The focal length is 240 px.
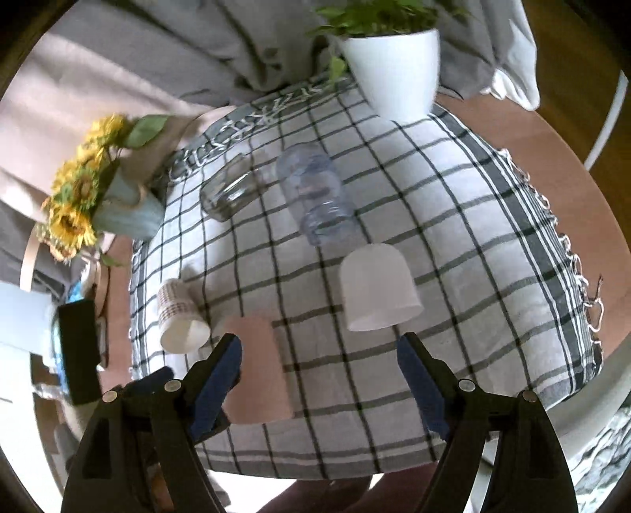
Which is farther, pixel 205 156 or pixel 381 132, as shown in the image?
pixel 205 156

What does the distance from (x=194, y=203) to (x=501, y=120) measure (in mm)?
565

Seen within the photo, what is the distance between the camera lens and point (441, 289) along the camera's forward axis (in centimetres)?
22.0

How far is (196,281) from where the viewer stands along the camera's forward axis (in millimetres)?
336

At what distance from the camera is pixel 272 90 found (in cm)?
38.3

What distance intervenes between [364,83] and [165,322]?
41.5cm

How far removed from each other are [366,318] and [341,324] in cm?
6.0

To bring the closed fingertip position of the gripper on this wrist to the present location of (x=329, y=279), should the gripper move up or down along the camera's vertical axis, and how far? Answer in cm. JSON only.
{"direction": "up", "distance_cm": 2.7}

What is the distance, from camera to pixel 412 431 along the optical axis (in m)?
0.185

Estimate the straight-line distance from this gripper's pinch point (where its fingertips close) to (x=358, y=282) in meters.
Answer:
0.080

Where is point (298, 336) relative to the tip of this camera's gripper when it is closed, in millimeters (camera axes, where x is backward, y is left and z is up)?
(-128, 24, -35)

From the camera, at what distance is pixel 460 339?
0.199m

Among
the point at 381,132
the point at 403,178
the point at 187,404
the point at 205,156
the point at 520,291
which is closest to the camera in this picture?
the point at 187,404

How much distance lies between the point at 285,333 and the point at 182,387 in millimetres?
196

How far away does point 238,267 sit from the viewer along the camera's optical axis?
315mm

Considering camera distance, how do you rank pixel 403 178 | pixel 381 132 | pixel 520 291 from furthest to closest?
pixel 381 132 → pixel 403 178 → pixel 520 291

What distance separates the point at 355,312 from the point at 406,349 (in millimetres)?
94

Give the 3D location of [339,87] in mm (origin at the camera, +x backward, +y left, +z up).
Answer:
(-366, -39, 350)

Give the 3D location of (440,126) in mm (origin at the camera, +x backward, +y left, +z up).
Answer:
(-276, -178, 211)

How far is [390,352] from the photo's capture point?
0.220m

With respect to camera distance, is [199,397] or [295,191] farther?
[295,191]

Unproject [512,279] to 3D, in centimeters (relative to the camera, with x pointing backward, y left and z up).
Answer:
(-19.3, -20.0, -0.9)

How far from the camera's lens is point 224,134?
41.1 cm

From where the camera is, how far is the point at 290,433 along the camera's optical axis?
0.731ft

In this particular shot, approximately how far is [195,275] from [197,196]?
0.170 m

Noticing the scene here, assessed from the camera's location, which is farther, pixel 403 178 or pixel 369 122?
pixel 369 122

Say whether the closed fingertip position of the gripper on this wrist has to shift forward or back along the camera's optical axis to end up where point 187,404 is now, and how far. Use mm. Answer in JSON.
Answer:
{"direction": "back", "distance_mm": 65}
